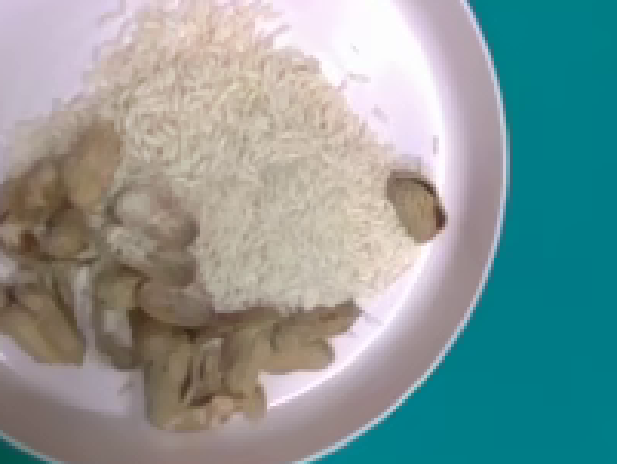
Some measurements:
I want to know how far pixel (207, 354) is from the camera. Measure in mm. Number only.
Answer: 297
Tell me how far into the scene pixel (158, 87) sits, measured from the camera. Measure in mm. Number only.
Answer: 292
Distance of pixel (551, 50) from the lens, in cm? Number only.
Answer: 32.5
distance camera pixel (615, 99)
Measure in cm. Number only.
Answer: 33.1
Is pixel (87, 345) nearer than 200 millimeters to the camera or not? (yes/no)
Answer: No.
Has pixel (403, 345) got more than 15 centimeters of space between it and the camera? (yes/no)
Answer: Yes.
